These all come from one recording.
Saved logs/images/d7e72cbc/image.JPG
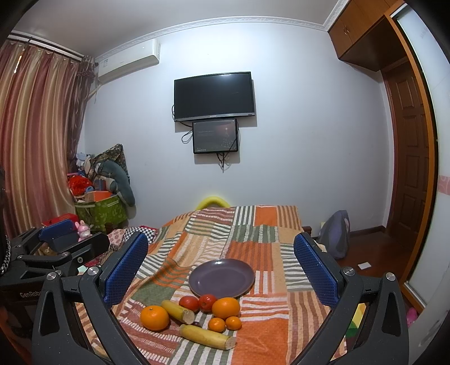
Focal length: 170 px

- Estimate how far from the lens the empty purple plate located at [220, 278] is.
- 47 centimetres
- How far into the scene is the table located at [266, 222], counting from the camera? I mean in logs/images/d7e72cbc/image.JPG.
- 79 centimetres
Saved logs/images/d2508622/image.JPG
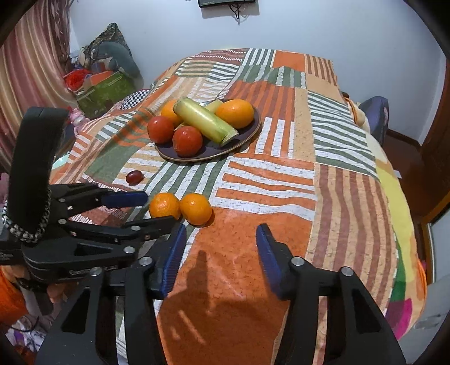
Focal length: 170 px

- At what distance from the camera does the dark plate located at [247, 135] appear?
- 25 centimetres
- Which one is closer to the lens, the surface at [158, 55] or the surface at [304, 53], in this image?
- the surface at [304, 53]
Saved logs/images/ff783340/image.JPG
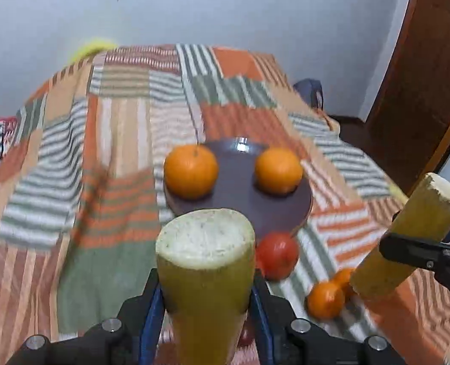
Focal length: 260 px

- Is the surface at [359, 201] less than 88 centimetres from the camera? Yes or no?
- yes
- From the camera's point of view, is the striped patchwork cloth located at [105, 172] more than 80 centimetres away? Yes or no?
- no
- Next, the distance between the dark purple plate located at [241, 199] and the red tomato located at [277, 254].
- 12 centimetres
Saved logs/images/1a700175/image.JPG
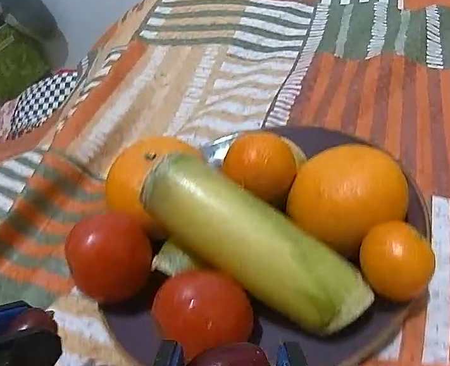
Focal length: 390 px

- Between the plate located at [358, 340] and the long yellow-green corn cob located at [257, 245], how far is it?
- 6 centimetres
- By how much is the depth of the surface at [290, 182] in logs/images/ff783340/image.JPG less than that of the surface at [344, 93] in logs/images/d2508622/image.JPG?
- 20 centimetres
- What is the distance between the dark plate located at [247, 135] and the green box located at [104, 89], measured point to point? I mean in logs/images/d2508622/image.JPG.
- 150 centimetres
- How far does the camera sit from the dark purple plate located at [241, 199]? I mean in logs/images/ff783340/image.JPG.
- 34 centimetres
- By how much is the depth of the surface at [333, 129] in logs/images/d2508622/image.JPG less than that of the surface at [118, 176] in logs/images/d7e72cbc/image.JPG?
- 129 centimetres
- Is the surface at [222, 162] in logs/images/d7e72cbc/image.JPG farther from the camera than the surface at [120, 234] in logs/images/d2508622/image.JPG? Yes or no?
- yes
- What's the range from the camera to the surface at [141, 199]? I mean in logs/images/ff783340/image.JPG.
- 31 centimetres
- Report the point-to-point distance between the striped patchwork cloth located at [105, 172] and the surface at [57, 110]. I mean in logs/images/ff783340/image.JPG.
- 23 centimetres
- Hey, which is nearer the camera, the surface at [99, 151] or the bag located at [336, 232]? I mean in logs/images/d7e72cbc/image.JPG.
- the bag located at [336, 232]
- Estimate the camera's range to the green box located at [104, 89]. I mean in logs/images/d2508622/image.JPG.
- 106 centimetres
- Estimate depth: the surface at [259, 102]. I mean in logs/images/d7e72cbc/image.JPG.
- 142 centimetres
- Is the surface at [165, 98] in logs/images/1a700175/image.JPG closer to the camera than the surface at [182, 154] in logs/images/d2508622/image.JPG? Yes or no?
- no
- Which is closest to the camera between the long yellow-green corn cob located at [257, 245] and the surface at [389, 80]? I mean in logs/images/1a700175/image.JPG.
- the long yellow-green corn cob located at [257, 245]
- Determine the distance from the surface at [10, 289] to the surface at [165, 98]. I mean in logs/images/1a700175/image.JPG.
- 23 centimetres
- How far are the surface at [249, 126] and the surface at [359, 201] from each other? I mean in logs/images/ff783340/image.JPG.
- 24 centimetres
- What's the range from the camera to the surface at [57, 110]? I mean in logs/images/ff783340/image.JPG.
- 41 centimetres
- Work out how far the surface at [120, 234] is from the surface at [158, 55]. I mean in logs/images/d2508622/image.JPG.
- 163 centimetres
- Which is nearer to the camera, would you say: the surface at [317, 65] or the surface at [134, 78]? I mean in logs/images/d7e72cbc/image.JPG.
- the surface at [317, 65]
